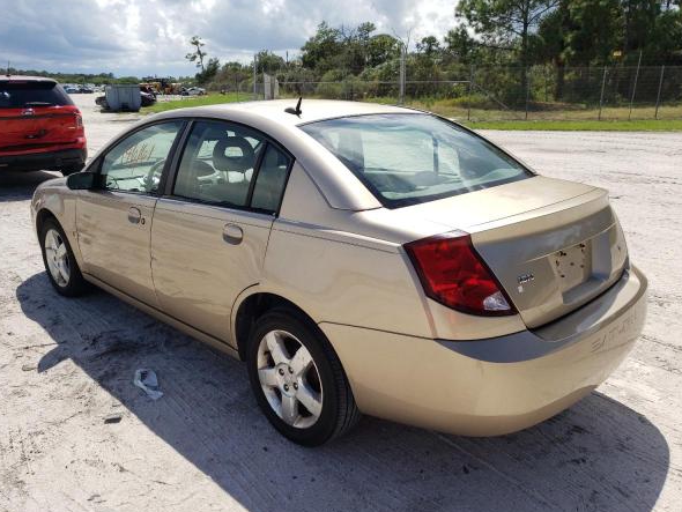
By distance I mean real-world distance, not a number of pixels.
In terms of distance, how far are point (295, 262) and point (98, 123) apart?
25.2m

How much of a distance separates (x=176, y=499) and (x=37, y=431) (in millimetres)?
993

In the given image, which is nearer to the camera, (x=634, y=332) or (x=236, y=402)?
(x=634, y=332)

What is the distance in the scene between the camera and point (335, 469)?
2725mm

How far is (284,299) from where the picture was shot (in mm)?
2774

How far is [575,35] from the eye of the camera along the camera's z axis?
126ft

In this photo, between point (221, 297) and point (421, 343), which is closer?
point (421, 343)

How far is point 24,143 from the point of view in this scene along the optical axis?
8.95 meters

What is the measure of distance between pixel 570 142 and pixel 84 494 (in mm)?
15460

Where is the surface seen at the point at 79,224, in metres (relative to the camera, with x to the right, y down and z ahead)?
(-1.89, -0.23, 4.30)

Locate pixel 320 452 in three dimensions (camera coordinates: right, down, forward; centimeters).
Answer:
(-10, 94, 284)

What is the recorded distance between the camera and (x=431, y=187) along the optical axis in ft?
9.12

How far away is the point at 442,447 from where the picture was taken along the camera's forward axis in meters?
2.87

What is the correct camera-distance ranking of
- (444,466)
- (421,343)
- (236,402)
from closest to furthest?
(421,343)
(444,466)
(236,402)

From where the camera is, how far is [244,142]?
3.13m

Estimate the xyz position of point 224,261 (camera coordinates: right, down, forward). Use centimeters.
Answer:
(-59, 3, 301)

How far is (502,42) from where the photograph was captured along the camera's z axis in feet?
135

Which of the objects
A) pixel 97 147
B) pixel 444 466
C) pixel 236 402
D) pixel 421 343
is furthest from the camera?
pixel 97 147

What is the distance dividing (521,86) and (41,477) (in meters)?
28.1

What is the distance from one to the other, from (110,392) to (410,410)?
189cm

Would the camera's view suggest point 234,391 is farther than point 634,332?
Yes

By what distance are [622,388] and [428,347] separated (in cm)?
168

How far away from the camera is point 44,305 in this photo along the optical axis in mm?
4680
